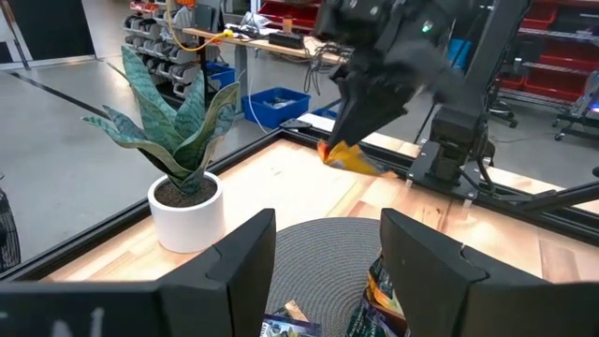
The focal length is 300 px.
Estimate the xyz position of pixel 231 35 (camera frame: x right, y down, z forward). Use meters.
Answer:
(-0.523, -1.013, 2.245)

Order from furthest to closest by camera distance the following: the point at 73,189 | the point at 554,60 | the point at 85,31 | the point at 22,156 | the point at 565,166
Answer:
the point at 85,31 > the point at 554,60 > the point at 565,166 > the point at 22,156 > the point at 73,189

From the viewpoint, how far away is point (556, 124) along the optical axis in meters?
3.412

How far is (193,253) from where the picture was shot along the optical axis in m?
0.406

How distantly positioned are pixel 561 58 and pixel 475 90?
13.272 feet

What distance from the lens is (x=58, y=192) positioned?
5.959 ft

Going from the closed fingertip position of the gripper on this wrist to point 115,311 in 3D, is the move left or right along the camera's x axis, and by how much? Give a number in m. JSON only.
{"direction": "left", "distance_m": 0.032}

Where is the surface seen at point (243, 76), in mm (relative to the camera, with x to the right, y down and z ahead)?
(-551, -900, 2871)

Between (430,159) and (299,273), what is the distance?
1.280 ft

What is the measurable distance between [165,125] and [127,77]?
0.273ft

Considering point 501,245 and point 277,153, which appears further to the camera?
point 277,153

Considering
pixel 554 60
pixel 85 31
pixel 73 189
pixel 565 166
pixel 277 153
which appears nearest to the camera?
pixel 277 153

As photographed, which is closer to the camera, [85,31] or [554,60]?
[554,60]

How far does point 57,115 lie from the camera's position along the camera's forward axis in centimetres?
270.4

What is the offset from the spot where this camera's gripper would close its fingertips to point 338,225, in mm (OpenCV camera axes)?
(46, 65, 361)

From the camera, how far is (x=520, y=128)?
10.916ft

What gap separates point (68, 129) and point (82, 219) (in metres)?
1.290

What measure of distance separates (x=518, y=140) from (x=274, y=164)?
334.7 centimetres

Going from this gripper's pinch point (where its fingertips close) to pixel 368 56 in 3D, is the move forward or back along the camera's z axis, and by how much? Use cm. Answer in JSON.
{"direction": "forward", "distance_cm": 15.3}

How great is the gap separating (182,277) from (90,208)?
2.048 m

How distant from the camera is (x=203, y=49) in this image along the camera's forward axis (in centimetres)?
275.1

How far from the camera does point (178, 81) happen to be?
2839 millimetres

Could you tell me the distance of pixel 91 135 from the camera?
96.59 inches

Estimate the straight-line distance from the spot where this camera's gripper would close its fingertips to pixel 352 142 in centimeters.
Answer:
19.0

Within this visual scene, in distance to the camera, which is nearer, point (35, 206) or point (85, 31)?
point (35, 206)

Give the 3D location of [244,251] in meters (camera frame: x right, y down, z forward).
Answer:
(-0.014, 0.019, 0.072)

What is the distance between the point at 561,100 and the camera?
3502 mm
